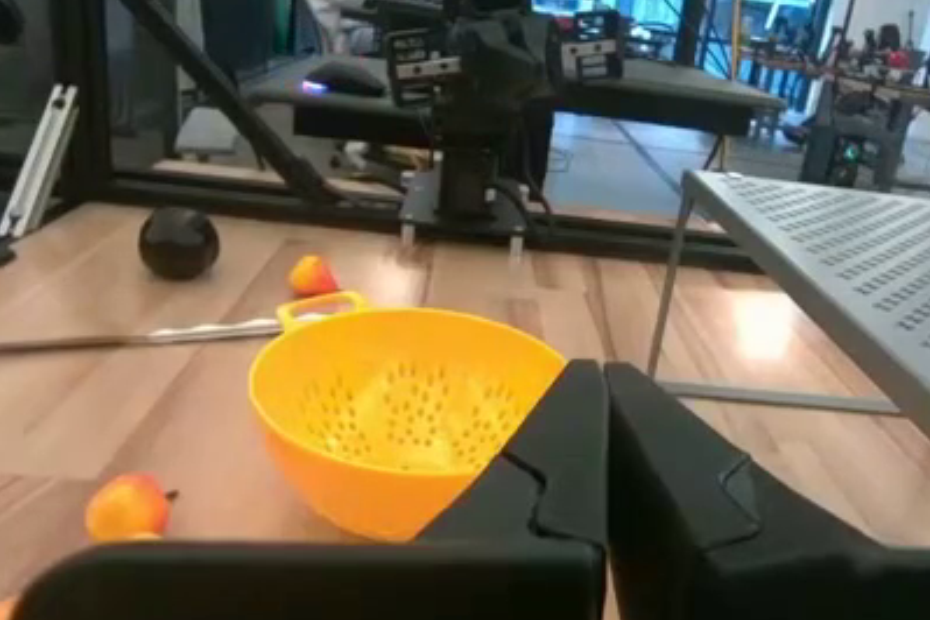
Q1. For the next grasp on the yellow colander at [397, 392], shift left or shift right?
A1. left

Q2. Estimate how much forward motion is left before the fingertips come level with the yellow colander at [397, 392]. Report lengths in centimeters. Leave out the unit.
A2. 26.2

